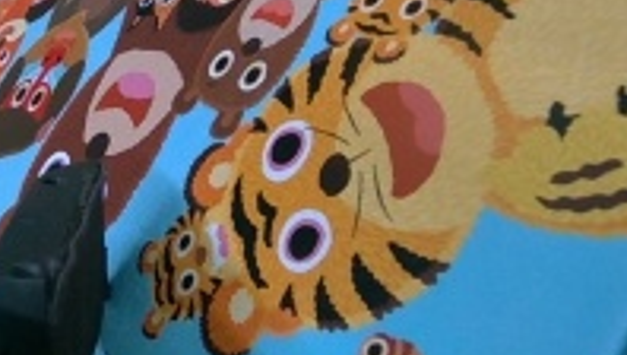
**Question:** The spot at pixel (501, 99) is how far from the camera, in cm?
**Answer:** 7.3 cm

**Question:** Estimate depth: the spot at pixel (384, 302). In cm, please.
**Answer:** 7.1 cm

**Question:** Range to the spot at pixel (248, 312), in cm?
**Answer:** 8.1 cm

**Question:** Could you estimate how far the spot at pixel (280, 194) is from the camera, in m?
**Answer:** 0.086 m

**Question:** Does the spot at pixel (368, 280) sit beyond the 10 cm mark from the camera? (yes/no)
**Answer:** no

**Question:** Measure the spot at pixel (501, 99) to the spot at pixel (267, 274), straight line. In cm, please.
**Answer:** 3.2 cm

